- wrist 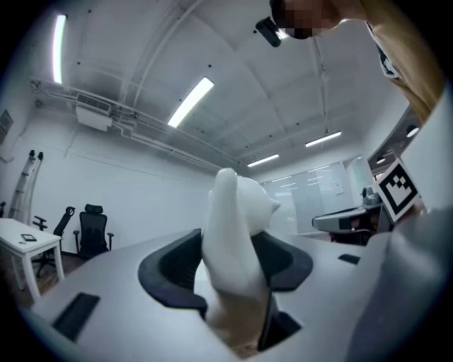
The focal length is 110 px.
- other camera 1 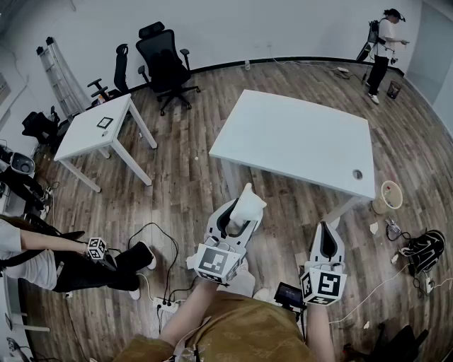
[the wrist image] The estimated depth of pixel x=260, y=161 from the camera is 3.85 m.
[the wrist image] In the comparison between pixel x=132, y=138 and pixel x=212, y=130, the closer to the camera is pixel x=132, y=138.
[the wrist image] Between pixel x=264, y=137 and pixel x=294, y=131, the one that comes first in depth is pixel x=294, y=131.
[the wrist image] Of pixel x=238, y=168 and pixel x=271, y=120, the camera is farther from pixel x=238, y=168.
